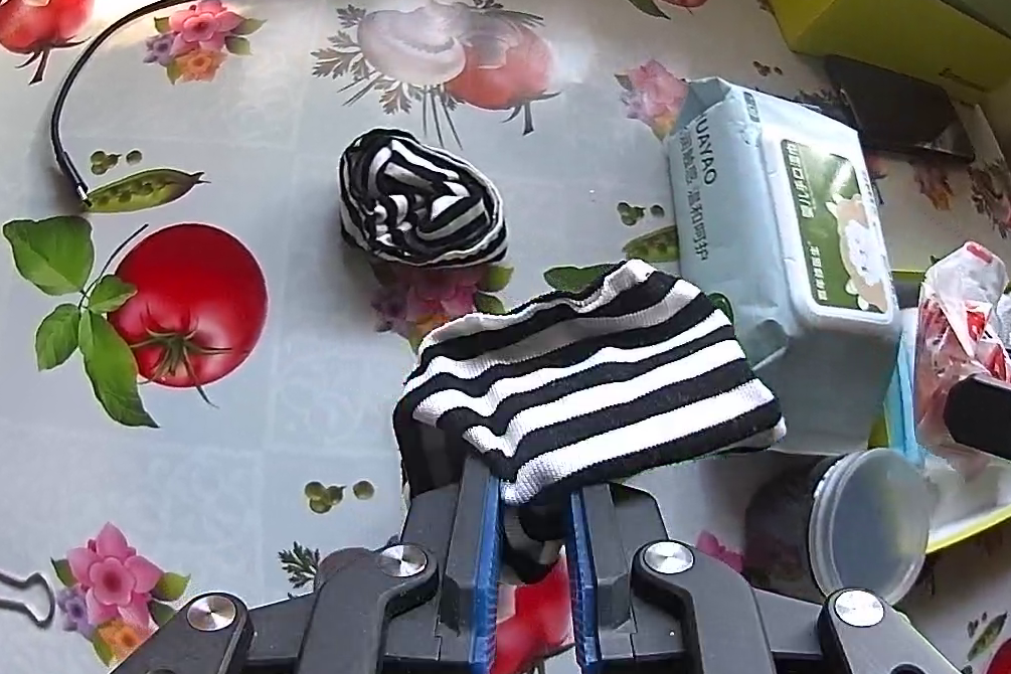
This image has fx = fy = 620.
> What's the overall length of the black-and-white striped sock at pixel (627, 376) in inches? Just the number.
2.8
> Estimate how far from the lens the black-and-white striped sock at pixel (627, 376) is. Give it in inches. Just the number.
4.5
